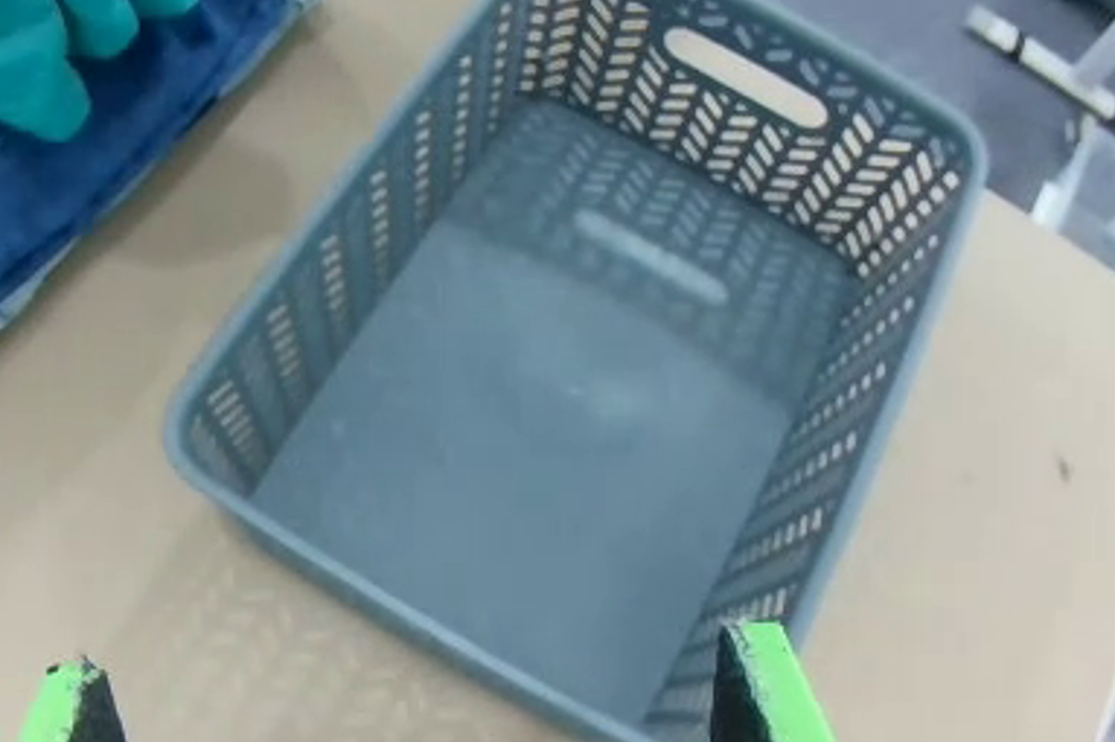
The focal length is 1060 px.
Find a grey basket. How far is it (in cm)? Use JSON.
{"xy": [560, 391], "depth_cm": 49.2}
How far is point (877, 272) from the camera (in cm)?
48.9
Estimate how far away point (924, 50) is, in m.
1.745
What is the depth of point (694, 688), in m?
0.408
